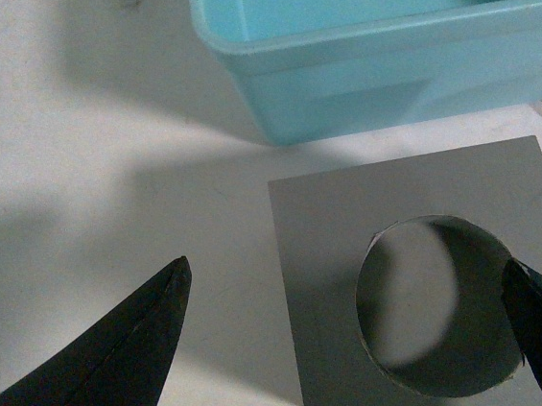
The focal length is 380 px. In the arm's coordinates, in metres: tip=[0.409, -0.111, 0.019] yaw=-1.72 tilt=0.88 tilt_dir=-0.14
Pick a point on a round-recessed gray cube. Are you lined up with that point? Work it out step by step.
Round-recessed gray cube: pixel (324, 233)
Going straight down, the gripper lands at: (334, 266)
Error right in the image: about -0.002 m
Error up in the image: about 0.009 m
Image right, in the arm's axes = (cos(yaw), sin(yaw)) = (cos(-1.72), sin(-1.72)) = (-0.149, -0.989)
Image up, in the arm's axes = (-sin(yaw), cos(yaw)) = (0.989, -0.149)
Move = error right * image right + error up * image up = -0.002 * (-0.149, -0.989) + 0.009 * (0.989, -0.149) = (0.009, 0.001) m
New position = tip + move = (0.409, -0.111) + (0.009, 0.001) = (0.418, -0.110) m
Length of the move = sqrt(0.009^2 + 0.001^2) = 0.009 m
Lined up (within 0.02 m)? 0.009 < 0.02, so yes
